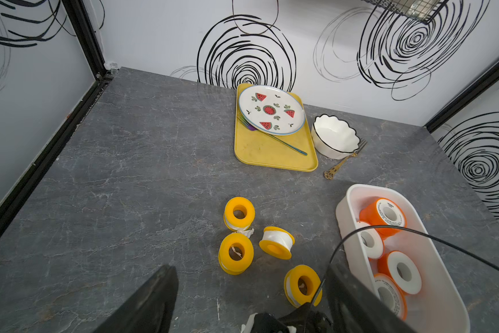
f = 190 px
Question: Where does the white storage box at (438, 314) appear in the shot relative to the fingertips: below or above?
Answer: below

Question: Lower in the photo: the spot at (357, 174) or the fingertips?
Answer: the fingertips

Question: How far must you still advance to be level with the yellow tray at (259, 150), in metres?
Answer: 0.39 m

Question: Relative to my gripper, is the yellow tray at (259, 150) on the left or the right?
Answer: right

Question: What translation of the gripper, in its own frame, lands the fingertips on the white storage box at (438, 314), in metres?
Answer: 0.33 m right, 0.28 m down, 0.12 m forward

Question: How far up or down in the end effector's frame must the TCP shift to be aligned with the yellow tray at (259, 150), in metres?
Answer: 0.11 m down

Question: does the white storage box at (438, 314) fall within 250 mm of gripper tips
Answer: no

